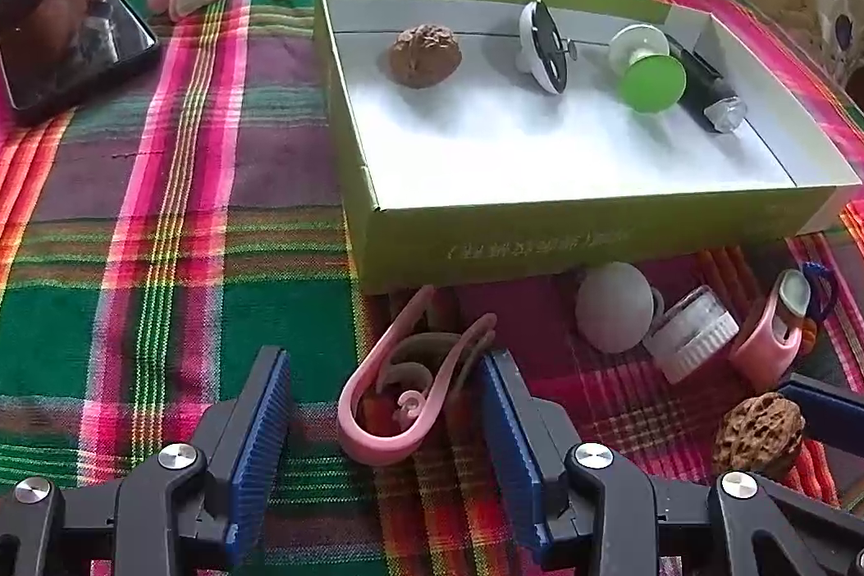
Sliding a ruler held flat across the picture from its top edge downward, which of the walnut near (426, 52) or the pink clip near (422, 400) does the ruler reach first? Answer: The walnut.
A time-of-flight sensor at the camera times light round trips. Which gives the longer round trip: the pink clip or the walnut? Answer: The walnut.
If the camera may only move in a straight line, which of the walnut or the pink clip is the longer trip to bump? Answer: The walnut.
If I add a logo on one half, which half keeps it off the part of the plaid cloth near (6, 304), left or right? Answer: Right.
